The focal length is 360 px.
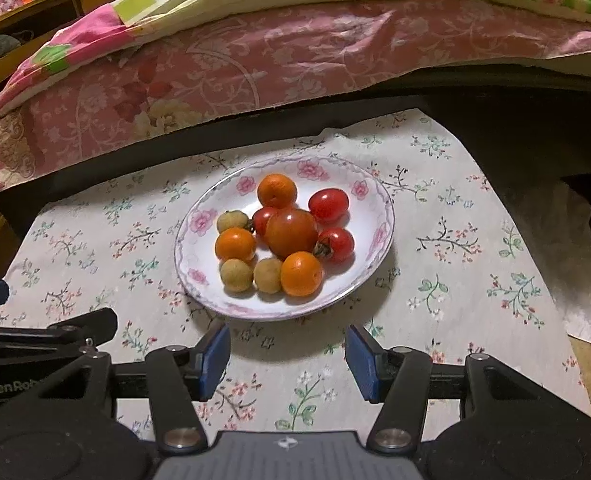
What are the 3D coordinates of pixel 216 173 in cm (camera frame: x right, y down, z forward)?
(-9.3, -7.8, 41.2)

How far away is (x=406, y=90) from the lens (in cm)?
39.2

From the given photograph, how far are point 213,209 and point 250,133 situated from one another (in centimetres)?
12.9

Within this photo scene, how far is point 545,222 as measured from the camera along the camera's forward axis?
0.570m

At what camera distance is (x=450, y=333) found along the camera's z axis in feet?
0.746

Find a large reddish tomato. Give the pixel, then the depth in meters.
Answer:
[292, 233], 0.265 meters

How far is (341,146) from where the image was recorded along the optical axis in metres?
0.378

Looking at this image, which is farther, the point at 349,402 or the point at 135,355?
the point at 135,355

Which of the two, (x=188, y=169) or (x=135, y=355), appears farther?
(x=188, y=169)

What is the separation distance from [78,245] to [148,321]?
166 millimetres

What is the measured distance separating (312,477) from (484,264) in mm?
258

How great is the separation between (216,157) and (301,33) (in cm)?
18.0

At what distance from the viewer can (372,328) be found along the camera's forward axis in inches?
9.59

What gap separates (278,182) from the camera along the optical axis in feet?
1.028

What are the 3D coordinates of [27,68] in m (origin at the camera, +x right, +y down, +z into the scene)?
(-0.359, -0.235, 0.340)

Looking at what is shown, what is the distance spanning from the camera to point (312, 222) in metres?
0.272

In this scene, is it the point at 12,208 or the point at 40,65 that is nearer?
the point at 40,65

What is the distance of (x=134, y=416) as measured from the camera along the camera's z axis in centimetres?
22.3
